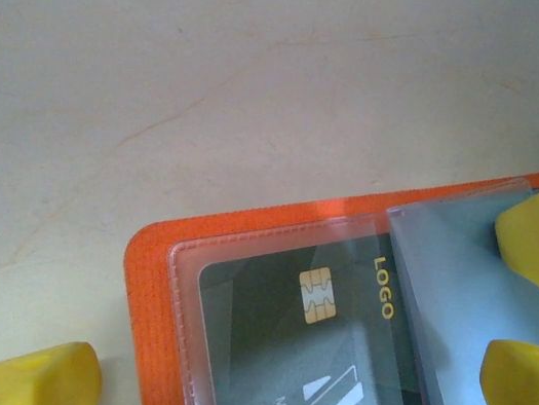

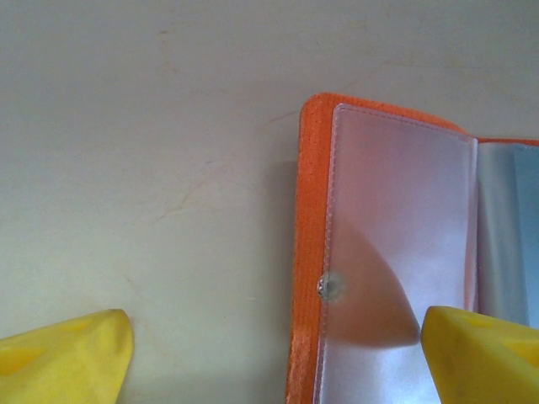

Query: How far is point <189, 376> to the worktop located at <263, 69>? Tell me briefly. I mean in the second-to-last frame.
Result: Approximately 3.2 in.
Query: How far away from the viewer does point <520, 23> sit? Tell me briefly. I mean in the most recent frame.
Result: Looks like 5.3 in.
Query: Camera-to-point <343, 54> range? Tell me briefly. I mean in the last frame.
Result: Looks like 4.7 in.
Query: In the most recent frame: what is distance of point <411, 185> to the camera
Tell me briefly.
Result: Approximately 4.3 in.
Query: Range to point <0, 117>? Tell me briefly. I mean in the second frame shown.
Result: 3.7 in from the camera.
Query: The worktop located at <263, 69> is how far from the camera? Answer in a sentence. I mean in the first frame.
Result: The camera is 4.5 in from the worktop located at <263, 69>.
